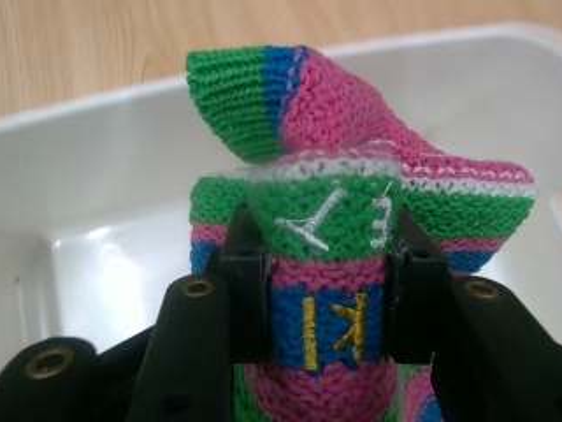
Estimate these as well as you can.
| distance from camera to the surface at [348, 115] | 0.09m |
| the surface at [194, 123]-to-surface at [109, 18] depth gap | 0.09m |
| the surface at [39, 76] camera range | 0.23m |
